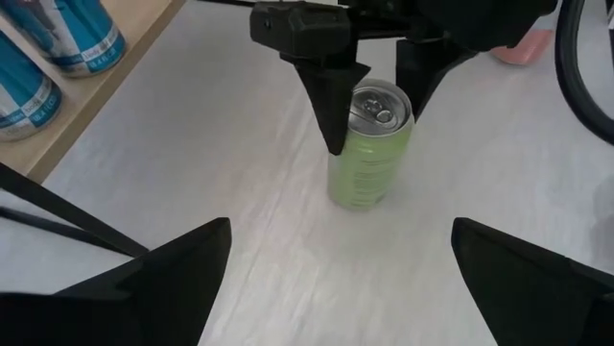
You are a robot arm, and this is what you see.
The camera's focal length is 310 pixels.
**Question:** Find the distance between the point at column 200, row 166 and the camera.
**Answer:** 34.9 centimeters

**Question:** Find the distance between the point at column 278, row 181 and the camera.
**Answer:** 33.6 centimeters

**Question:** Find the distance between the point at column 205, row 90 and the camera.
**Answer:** 40.3 centimeters

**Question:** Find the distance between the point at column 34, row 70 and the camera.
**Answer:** 17.9 centimeters

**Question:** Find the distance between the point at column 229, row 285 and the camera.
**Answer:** 28.7 centimeters

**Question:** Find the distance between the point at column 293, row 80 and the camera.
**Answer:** 40.5 centimeters

